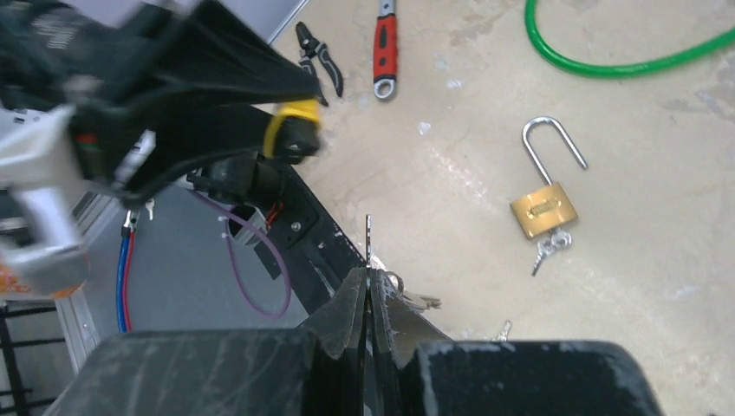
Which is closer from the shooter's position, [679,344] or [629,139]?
[679,344]

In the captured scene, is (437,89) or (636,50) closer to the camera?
(636,50)

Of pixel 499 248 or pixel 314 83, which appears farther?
pixel 499 248

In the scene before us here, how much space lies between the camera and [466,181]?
468 mm

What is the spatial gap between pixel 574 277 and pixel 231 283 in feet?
1.56

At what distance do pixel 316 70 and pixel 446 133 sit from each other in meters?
0.25

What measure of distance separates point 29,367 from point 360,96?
2.74 metres

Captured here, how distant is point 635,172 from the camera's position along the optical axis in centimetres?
39.2

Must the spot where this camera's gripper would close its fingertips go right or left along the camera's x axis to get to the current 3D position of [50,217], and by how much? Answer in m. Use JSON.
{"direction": "left", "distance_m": 0.134}

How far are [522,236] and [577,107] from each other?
0.530ft

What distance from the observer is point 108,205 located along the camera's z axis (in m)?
0.77

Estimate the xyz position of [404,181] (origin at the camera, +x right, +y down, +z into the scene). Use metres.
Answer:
(0.040, -0.042, 0.505)

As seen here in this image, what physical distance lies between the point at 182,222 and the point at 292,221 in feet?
0.79

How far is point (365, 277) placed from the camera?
0.416 ft

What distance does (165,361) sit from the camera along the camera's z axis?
3.2cm

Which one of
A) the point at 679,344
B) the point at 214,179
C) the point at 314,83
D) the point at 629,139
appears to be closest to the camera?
the point at 314,83

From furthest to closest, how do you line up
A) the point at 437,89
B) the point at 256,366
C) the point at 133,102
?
the point at 437,89 > the point at 133,102 > the point at 256,366

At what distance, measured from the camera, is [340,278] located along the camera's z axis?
51.3 centimetres

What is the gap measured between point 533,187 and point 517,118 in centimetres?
8.9

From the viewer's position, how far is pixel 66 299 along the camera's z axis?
75.6cm

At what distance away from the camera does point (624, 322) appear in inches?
14.65

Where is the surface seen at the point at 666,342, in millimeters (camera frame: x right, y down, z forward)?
(278, 124, 355)

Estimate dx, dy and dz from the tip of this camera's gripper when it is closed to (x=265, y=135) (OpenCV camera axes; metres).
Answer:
(-0.072, -0.079, 0.107)

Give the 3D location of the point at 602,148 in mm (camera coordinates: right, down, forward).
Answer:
(251, -71, 410)

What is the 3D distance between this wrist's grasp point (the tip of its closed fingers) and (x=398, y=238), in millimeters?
346

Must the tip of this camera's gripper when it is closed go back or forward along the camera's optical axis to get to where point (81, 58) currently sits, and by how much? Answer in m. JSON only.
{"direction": "forward", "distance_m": 0.029}

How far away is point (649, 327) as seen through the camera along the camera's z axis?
1.190 ft
